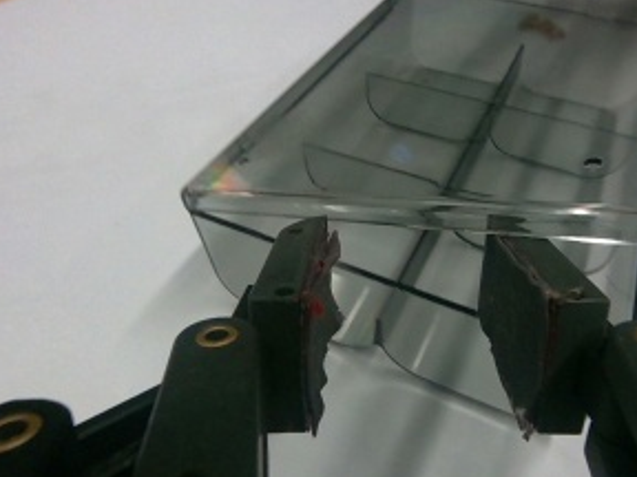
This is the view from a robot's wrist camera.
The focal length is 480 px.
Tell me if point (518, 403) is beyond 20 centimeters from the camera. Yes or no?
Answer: No
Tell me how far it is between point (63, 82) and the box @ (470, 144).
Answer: 23.4 centimeters
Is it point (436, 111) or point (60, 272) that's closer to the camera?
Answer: Point (60, 272)
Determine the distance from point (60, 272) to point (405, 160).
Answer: 14.8 centimeters
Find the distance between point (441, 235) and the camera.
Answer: 17.7 centimeters
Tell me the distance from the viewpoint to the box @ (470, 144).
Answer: 21.8 centimeters
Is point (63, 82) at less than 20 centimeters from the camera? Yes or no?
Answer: No
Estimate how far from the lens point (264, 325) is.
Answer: 7.5 centimeters
